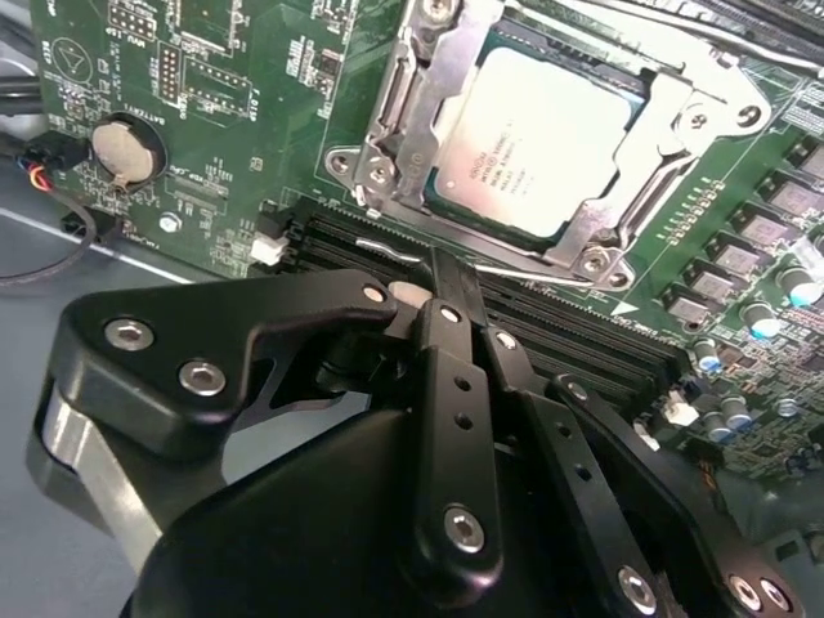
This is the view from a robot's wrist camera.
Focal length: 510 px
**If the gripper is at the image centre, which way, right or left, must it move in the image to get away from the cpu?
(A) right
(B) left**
B

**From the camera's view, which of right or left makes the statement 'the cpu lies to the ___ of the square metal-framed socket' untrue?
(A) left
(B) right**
A

